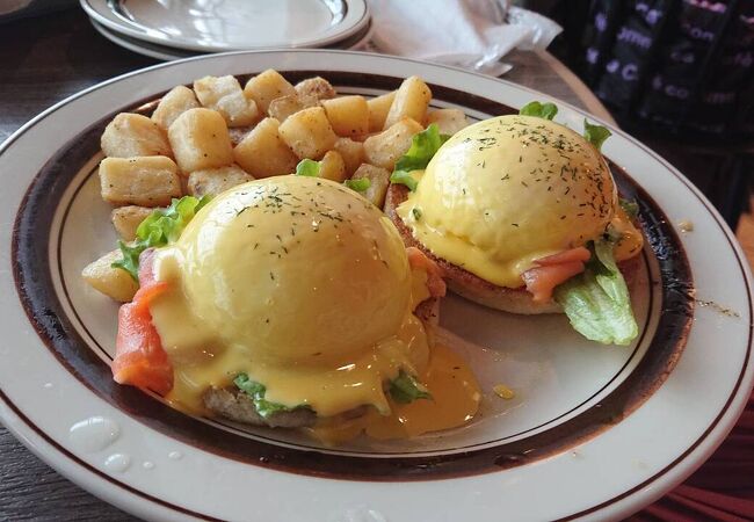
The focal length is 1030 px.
### From the camera's point of view, which is nearer: the smoked salmon slice at pixel [142, 338] or the pile of fried potato at pixel [249, 146]? Reply in plain English.
For the smoked salmon slice at pixel [142, 338] versus the pile of fried potato at pixel [249, 146], closer to the camera is the smoked salmon slice.

### what depth is the breakfast potato cube at pixel [139, 181] at
In centimeters, please. Reply in plain English.
The z-distance from the camera to the breakfast potato cube at pixel [139, 181] is 41.2 centimetres.

### how long the pile of fried potato at pixel [249, 146] in real life
In centimeters, please. Reply in plain English.
The object referred to as the pile of fried potato at pixel [249, 146] is roughly 15.4 centimetres long.

### Length of the breakfast potato cube at pixel [139, 181] (longest side)? In centimeters, please. Reply in plain English.
From one end to the other, the breakfast potato cube at pixel [139, 181] is roughly 3.2 centimetres.

